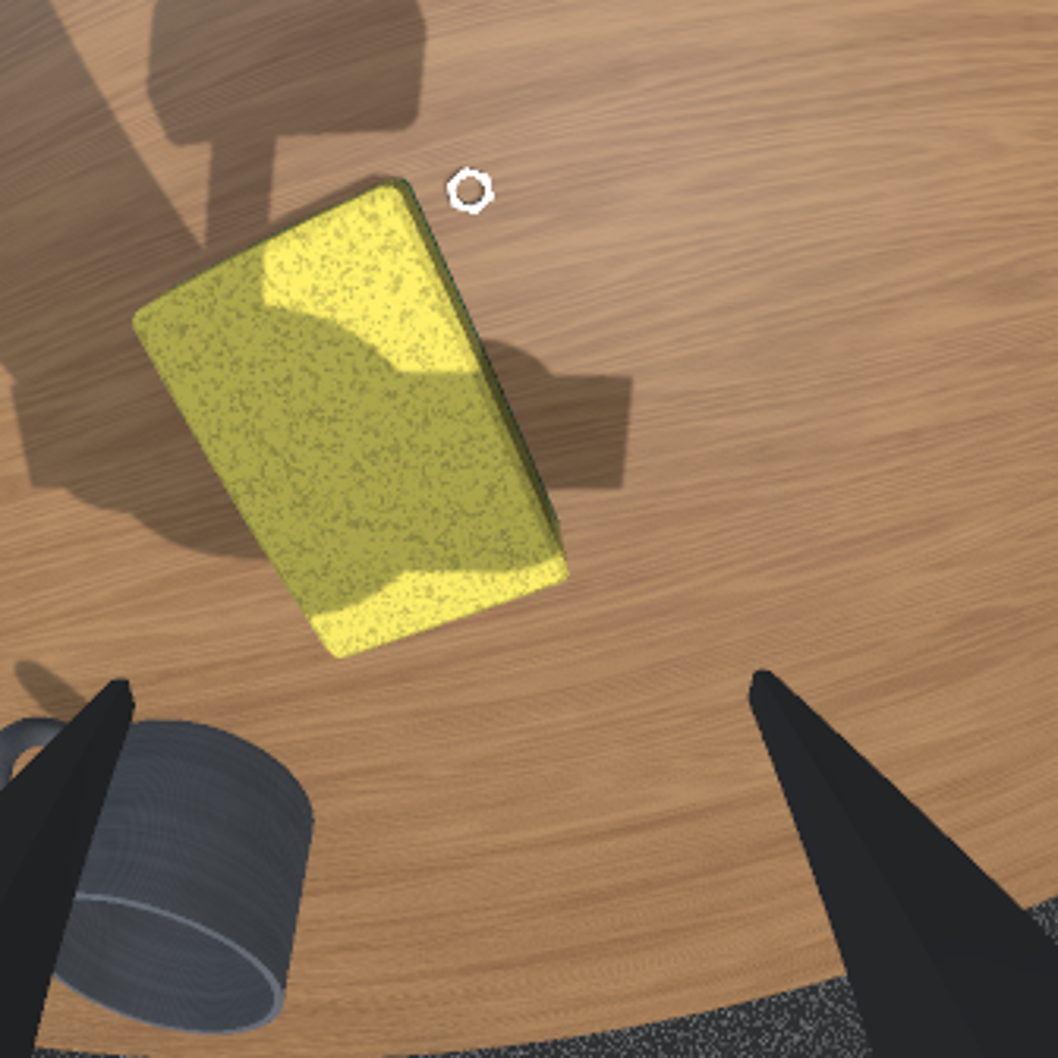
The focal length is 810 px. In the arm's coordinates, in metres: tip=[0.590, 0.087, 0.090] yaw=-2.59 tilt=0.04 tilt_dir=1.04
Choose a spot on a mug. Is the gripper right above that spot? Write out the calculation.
Mug: at (190, 861)
Going straight down, the gripper lands at: (450, 491)
Error right in the image ≈ -0.077 m
Error up in the image ≈ -0.105 m
Image right, in the arm's axes = (cos(yaw), sin(yaw)) = (cos(-2.59), sin(-2.59)) = (-0.852, -0.524)
Image up, in the arm's axes = (-sin(yaw), cos(yaw)) = (0.524, -0.852)
Move = error right · image right + error up · image up = -0.077 · (-0.852, -0.524) + (-0.105) · (0.524, -0.852) = (0.011, 0.130) m
Target = tip + move = (0.590, 0.087) + (0.011, 0.130) = (0.601, 0.217) m
Length of the move = √(0.011² + 0.130²) = 0.130 m
Lined up (within 0.02 m)? 0.130 ≥ 0.02, so no
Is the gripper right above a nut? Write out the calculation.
Nut: at (467, 206)
Going straight down, the gripper lands at: (450, 491)
Error right in the image ≈ 0.003 m
Error up in the image ≈ 0.063 m
Image right, in the arm's axes = (cos(yaw), sin(yaw)) = (cos(-2.59), sin(-2.59)) = (-0.852, -0.524)
Image up, in the arm's axes = (-sin(yaw), cos(yaw)) = (0.524, -0.852)
Move = error right · image right + error up · image up = 0.003 · (-0.852, -0.524) + 0.063 · (0.524, -0.852) = (0.030, -0.055) m
Target = tip + move = (0.590, 0.087) + (0.030, -0.055) = (0.620, 0.032) m
Length of the move = √(0.030² + (-0.055)²) = 0.063 m
Lined up (within 0.02 m)? 0.063 ≥ 0.02, so no
